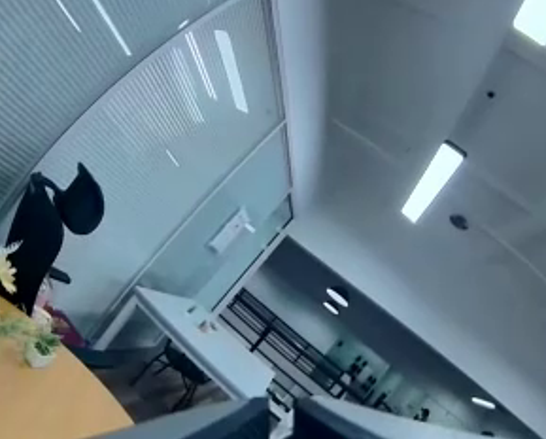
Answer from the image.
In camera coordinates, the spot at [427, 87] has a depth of 2.28 metres.
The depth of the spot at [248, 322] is 4.86 metres.
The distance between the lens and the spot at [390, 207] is 3.91 metres.
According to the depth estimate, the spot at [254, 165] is 2.28 metres from the camera.
